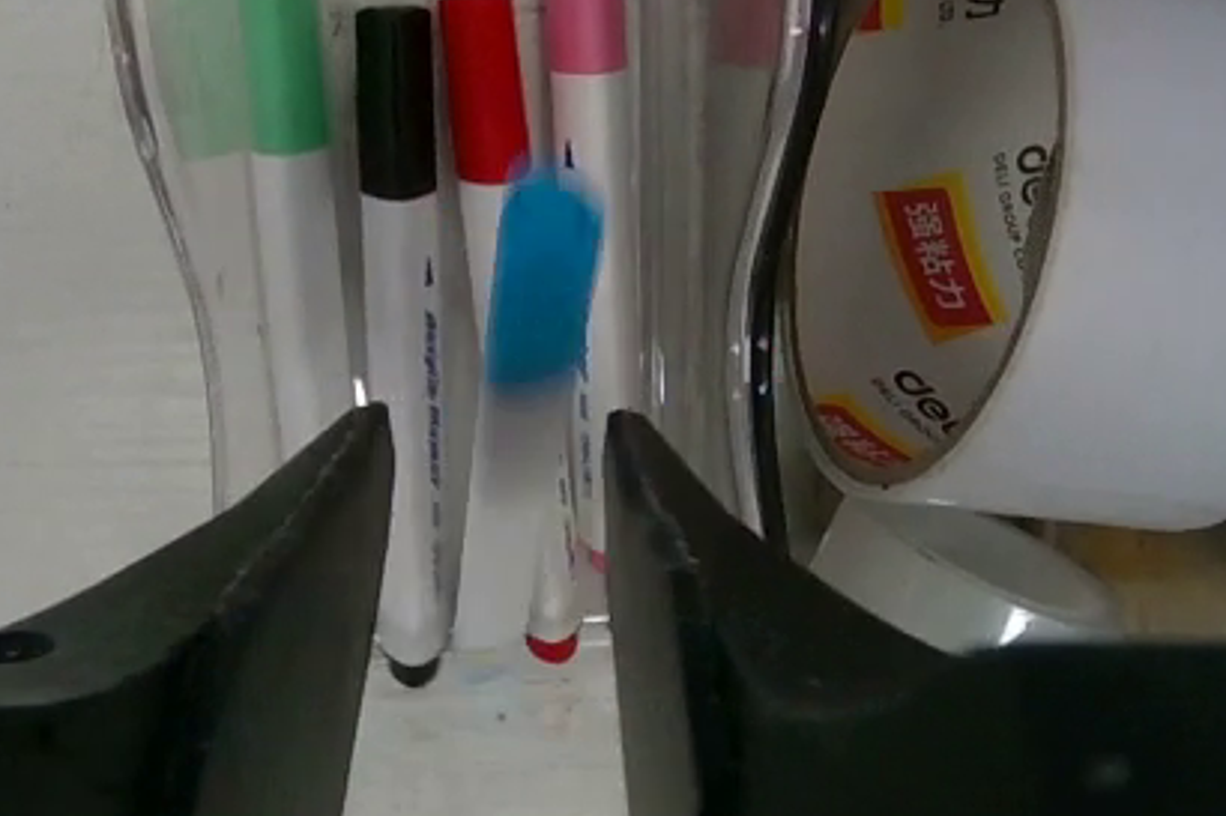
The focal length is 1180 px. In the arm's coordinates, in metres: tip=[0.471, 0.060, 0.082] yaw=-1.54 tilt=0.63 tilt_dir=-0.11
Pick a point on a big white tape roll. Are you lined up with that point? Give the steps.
Big white tape roll: at (1104, 219)
Going straight down, the gripper lands at: (476, 326)
Gap right in the picture ≈ 0.065 m
Gap up in the picture ≈ 0.032 m
Picture right, in the arm's axes = (cos(yaw), sin(yaw)) = (cos(-1.54), sin(-1.54)) = (0.031, -1.000)
Picture up, in the arm's axes = (-sin(yaw), cos(yaw)) = (1.000, 0.031)
Move = gap right × picture right + gap up × picture up = 0.065 × (0.031, -1.000) + 0.032 × (1.000, 0.031) = (0.034, -0.064) m
Goal = tip + move = (0.471, 0.060) + (0.034, -0.064) = (0.505, -0.004) m
Length of the move = √(0.034² + (-0.064)²) = 0.072 m
Lined up (within 0.02 m)? 0.072 ≥ 0.02, so no
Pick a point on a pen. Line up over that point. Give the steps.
Pen: at (396, 34)
Going straight down, the gripper lands at: (476, 326)
Gap right in the picture ≈ -0.013 m
Gap up in the picture ≈ 0.048 m
Picture right, in the arm's axes = (cos(yaw), sin(yaw)) = (cos(-1.54), sin(-1.54)) = (0.031, -1.000)
Picture up, in the arm's axes = (-sin(yaw), cos(yaw)) = (1.000, 0.031)
Move = gap right × picture right + gap up × picture up = -0.013 × (0.031, -1.000) + 0.048 × (1.000, 0.031) = (0.048, 0.014) m
Goal = tip + move = (0.471, 0.060) + (0.048, 0.014) = (0.519, 0.074) m
Length of the move = √(0.048² + 0.014²) = 0.050 m
Lined up to begin with (within 0.02 m)? 0.050 ≥ 0.02, so no
